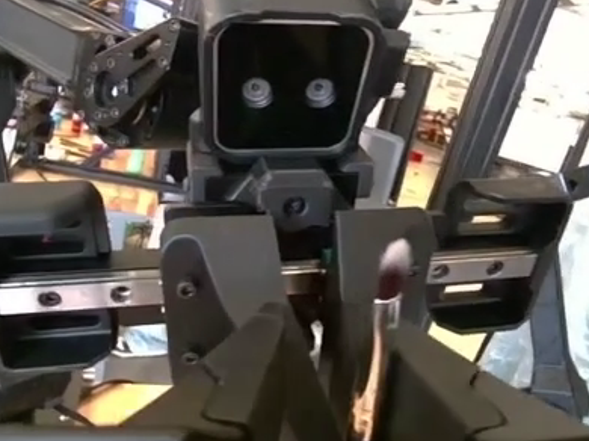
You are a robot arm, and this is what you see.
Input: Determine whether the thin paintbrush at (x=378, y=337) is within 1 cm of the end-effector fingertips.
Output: no
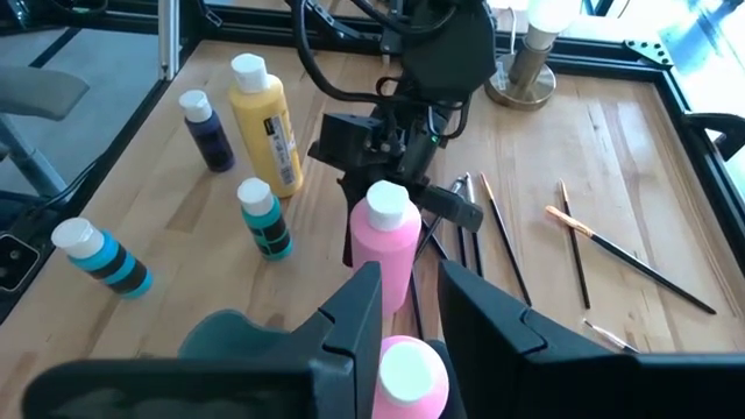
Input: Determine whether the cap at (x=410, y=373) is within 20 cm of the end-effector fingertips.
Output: yes
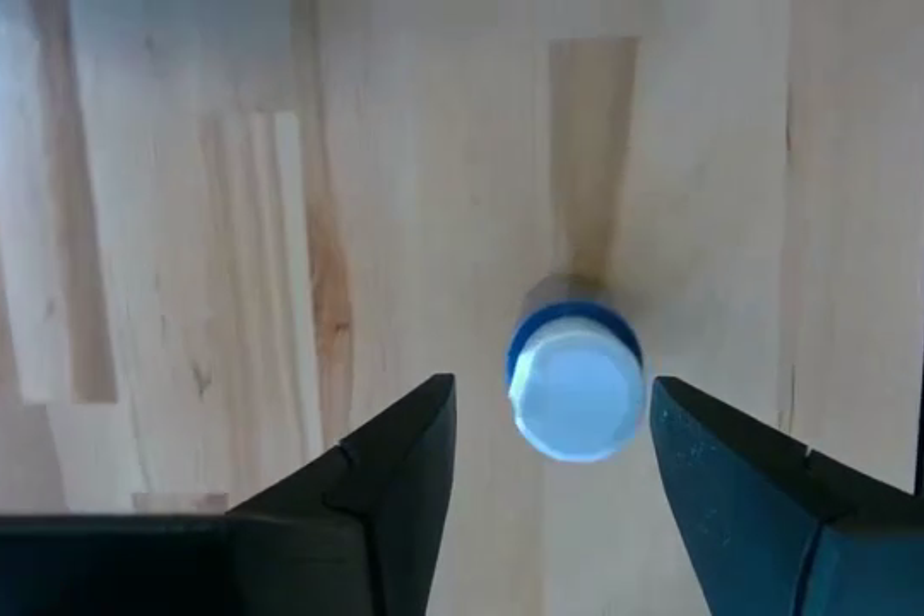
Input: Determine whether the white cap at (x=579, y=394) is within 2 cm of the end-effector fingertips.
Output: yes
